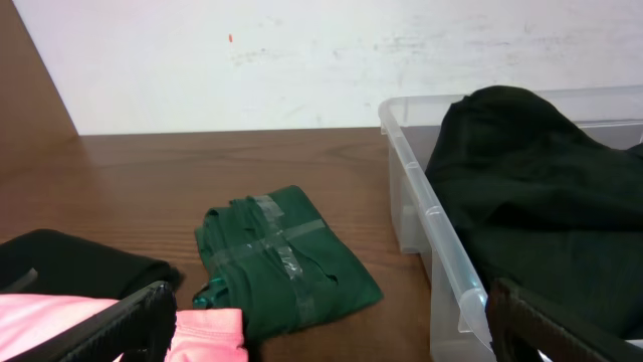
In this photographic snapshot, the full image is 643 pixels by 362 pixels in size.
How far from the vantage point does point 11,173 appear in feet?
1.754

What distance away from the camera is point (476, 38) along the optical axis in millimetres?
508

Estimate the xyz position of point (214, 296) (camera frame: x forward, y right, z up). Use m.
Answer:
(0.241, -0.081, -0.085)

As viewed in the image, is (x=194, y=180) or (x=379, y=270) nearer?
(x=379, y=270)

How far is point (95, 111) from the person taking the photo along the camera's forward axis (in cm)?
63.2

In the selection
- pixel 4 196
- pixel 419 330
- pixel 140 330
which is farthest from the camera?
pixel 4 196

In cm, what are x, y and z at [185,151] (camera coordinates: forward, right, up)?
(56.8, -24.2, 5.3)

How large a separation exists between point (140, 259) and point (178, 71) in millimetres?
399

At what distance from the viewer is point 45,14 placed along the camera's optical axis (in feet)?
1.801

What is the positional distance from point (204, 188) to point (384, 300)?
0.298 meters

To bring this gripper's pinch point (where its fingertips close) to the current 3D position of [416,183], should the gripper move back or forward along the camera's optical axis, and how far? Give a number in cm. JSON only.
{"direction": "forward", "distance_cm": 10.8}

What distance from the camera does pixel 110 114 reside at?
0.633 metres

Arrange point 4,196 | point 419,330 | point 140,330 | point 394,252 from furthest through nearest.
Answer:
point 4,196 → point 394,252 → point 419,330 → point 140,330

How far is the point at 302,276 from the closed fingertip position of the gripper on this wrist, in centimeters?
17.2

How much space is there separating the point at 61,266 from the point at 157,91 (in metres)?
0.409

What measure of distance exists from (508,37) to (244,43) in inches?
16.65

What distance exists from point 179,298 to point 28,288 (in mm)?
114

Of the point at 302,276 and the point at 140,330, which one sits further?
the point at 302,276

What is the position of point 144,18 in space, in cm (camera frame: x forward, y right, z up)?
(53.6, -29.9, 27.1)

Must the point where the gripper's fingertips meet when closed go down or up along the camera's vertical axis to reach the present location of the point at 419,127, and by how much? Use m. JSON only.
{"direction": "up", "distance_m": 0.088}

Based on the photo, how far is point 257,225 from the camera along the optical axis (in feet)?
1.017

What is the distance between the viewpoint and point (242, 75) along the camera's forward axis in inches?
22.54

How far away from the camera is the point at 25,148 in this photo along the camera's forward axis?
0.564 metres

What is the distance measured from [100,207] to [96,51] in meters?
0.316

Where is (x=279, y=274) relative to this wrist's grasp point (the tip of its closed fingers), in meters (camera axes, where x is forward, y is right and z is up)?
(0.163, -0.034, -0.039)

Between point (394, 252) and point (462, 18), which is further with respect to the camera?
point (462, 18)

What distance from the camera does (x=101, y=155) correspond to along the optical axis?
572 mm
